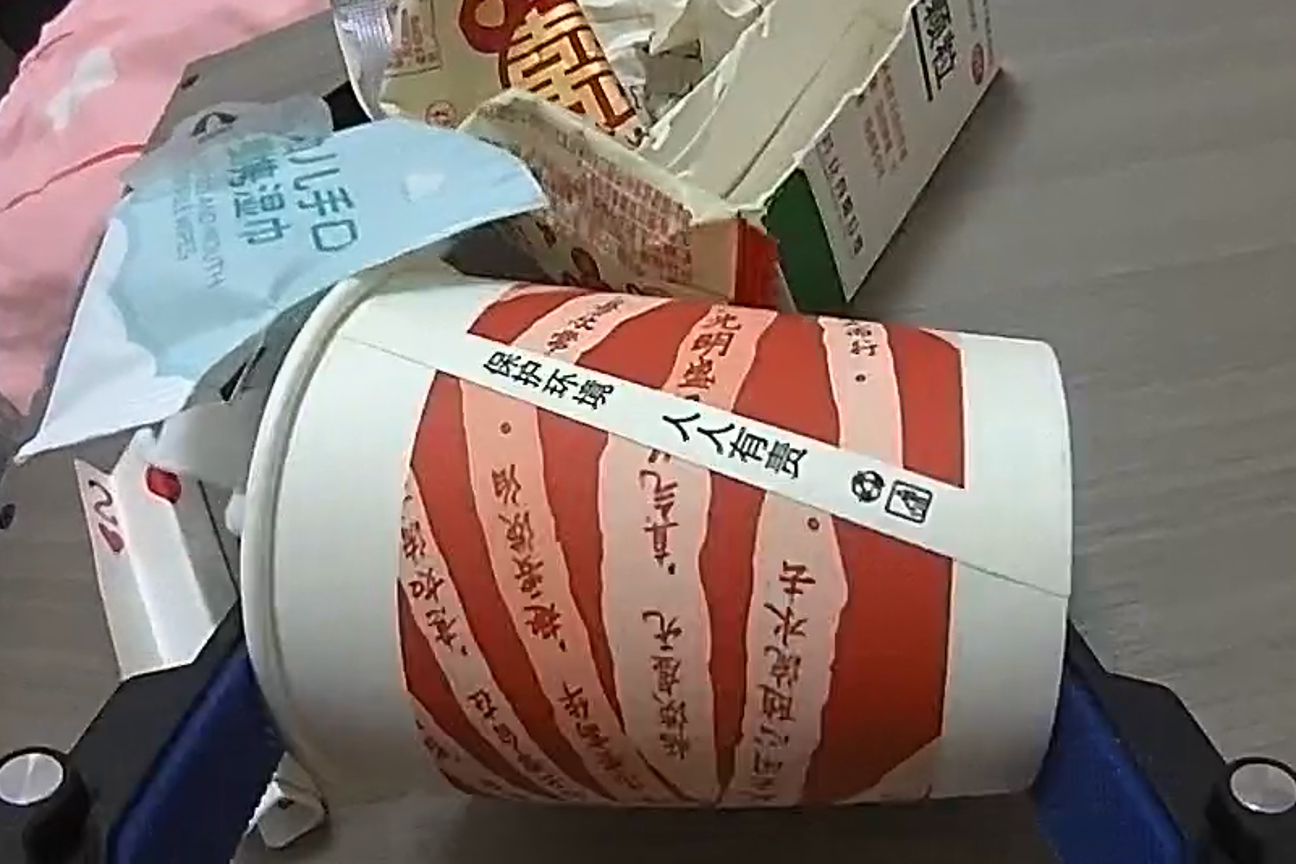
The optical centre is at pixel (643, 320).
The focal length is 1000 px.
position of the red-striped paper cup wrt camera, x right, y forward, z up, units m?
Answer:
(-0.008, 0.092, -0.021)
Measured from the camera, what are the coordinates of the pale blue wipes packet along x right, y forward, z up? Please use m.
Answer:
(-0.056, 0.128, 0.013)
